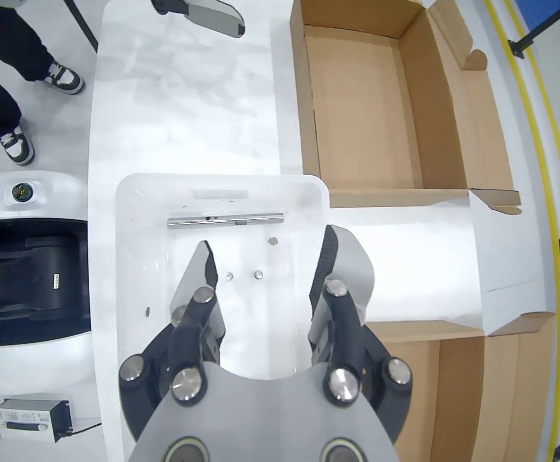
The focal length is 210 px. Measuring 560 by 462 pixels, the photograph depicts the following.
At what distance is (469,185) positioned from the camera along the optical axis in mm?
280

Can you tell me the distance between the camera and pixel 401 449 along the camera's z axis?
288 mm

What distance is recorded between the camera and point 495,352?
0.255 metres

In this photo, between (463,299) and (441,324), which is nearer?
(441,324)

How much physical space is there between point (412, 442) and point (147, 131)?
606mm

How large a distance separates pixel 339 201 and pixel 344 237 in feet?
0.607

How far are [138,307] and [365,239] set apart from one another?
0.308 metres

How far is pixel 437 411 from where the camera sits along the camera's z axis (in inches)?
11.65

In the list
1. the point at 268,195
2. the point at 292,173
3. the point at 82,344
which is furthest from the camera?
the point at 82,344

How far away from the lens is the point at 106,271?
0.261m

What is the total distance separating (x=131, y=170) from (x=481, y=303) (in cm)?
60.1

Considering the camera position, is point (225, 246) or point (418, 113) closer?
point (225, 246)

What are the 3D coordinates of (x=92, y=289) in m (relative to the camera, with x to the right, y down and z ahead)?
(-0.232, 0.081, 0.256)

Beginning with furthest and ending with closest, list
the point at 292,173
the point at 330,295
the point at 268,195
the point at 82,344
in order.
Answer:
the point at 82,344
the point at 292,173
the point at 268,195
the point at 330,295

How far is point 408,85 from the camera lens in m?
0.350

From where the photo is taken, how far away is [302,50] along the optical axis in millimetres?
279

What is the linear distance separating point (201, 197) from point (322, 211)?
0.464 feet

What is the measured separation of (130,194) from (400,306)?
388mm

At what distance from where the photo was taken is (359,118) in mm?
338

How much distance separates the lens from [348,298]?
3.18 inches

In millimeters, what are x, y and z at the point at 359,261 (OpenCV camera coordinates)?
(38, 16, 94)

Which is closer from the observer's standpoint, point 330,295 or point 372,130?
point 330,295

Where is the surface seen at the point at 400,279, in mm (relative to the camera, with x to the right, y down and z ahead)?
(195, 84, 322)
